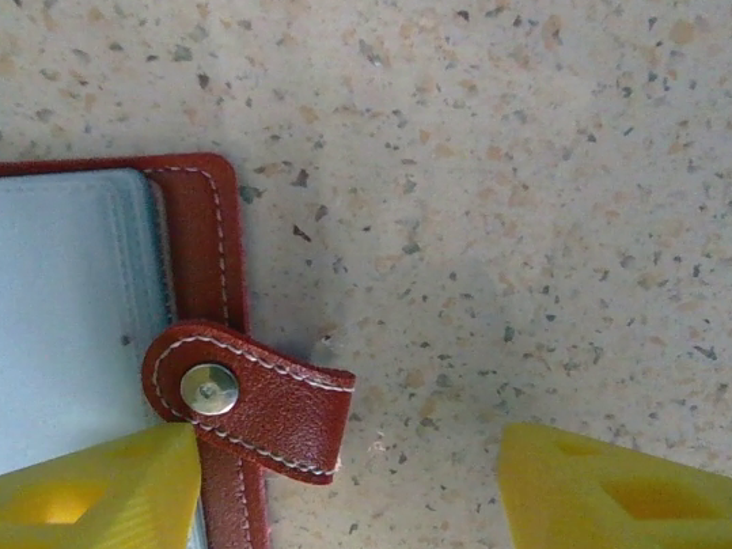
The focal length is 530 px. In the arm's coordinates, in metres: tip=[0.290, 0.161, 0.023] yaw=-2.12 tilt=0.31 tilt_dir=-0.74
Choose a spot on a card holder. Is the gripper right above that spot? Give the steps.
Card holder: at (281, 428)
Where the gripper would land: (347, 444)
Error right in the picture ≈ -0.012 m
Error up in the picture ≈ 0.004 m
Picture right, in the arm's axes = (cos(yaw), sin(yaw)) = (cos(-2.12), sin(-2.12)) = (-0.522, -0.853)
Picture up, in the arm's axes = (-sin(yaw), cos(yaw)) = (0.853, -0.522)
Move = error right × picture right + error up × picture up = -0.012 × (-0.522, -0.853) + 0.004 × (0.853, -0.522) = (0.010, 0.008) m
Target = tip + move = (0.290, 0.161) + (0.010, 0.008) = (0.300, 0.169) m
Distance to move = √(0.010² + 0.008²) = 0.013 m
Lined up (within 0.02 m)? 0.013 < 0.02, so yes
